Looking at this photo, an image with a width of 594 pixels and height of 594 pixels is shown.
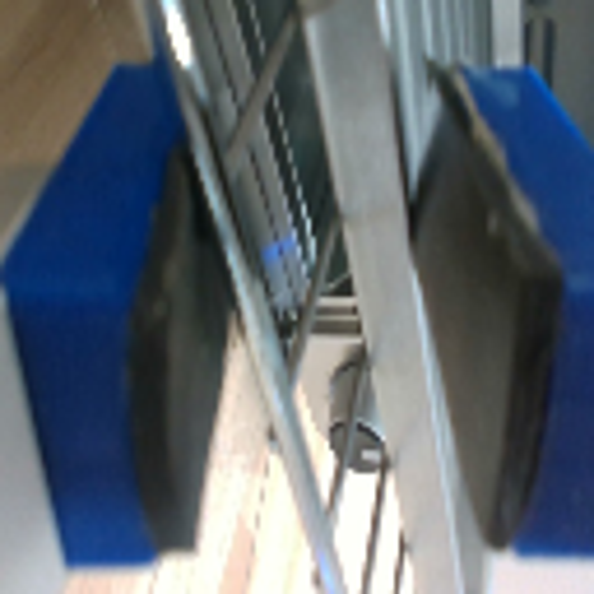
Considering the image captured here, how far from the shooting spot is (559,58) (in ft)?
0.998

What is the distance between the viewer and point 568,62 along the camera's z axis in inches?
11.86

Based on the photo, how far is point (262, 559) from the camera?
286mm

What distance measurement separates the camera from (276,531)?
0.301 meters

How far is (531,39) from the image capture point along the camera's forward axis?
0.312 metres
